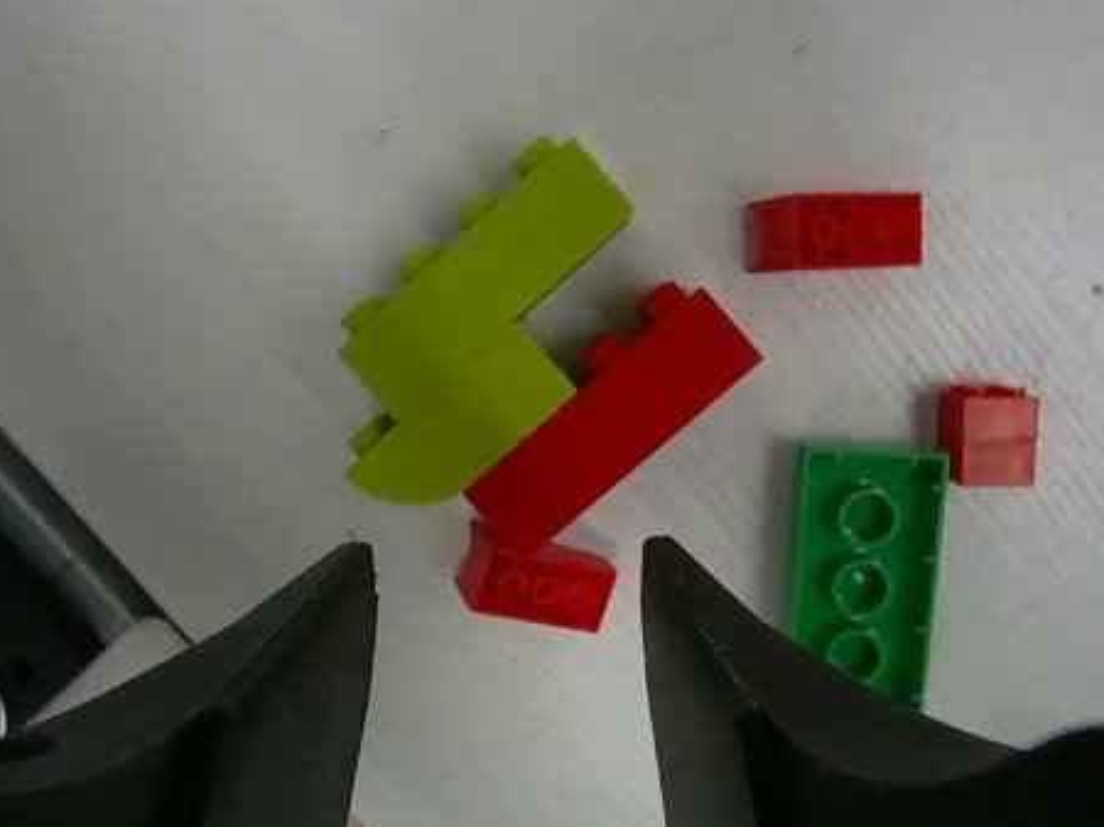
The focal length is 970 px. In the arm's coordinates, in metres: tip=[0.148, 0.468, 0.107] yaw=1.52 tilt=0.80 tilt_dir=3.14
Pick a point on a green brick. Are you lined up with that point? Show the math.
Green brick: at (872, 501)
Going straight down, the gripper lands at: (528, 510)
Offset right in the image ≈ 0.075 m
Offset up in the image ≈ -0.001 m
Image right, in the arm's axes = (cos(yaw), sin(yaw)) = (cos(1.52), sin(1.52)) = (0.051, 0.999)
Image up, in the arm's axes = (-sin(yaw), cos(yaw)) = (-0.999, 0.051)
Move = offset right * image right + offset up * image up = 0.075 * (0.051, 0.999) + (-0.001) * (-0.999, 0.051) = (0.005, 0.075) m
Target = tip + move = (0.148, 0.468) + (0.005, 0.075) = (0.153, 0.543) m
Length of the move = sqrt(0.005^2 + 0.075^2) = 0.075 m
Lined up (within 0.02 m)? 0.075 >= 0.02, so no
